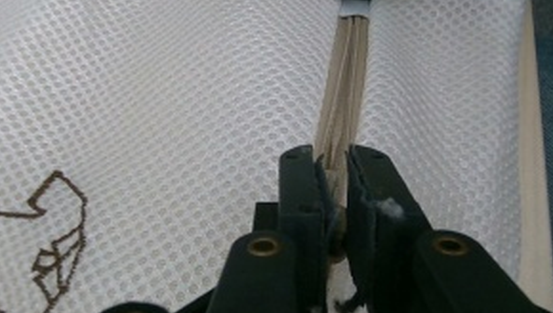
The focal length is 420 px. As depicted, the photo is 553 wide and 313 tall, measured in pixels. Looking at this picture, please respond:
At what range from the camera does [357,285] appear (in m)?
0.086

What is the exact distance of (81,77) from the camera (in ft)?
0.574

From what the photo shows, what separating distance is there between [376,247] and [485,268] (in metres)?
0.019

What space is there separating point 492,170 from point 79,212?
0.483 feet

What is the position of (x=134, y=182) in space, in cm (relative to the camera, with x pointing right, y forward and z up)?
(-5.2, 15.5, -0.9)

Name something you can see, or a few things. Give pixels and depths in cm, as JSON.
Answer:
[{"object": "zipper", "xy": [348, 84], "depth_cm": 16.2}]

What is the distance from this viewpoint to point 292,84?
0.165 m

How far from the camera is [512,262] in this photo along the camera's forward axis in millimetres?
134

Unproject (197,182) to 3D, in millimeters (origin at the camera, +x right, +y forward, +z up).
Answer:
(-29, 153, -9)

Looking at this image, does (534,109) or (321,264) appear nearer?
(321,264)

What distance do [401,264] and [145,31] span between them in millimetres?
153

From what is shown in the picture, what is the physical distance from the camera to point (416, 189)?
13.8 centimetres

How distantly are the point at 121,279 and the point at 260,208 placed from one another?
76 mm

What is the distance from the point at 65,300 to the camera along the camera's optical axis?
14.0 centimetres

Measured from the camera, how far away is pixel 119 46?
0.180m

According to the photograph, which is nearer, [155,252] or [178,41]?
[155,252]

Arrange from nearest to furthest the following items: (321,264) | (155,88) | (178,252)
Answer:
(321,264) → (178,252) → (155,88)

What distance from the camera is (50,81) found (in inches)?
6.86
